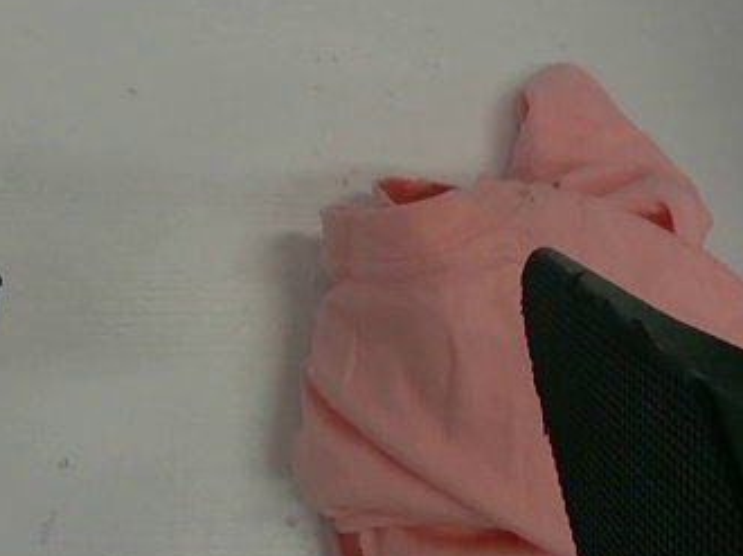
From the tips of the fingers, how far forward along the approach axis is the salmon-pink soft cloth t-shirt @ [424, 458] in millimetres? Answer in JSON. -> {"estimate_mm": 41}
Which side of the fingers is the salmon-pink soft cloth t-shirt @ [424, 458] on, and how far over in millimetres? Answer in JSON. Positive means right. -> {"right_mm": 52}
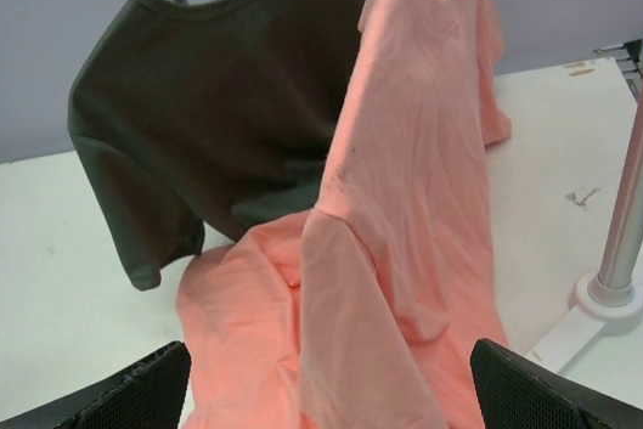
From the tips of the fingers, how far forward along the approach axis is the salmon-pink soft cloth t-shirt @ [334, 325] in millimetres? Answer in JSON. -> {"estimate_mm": 55}
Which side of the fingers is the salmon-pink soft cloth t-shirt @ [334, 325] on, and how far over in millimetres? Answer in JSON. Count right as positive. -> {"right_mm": 1}
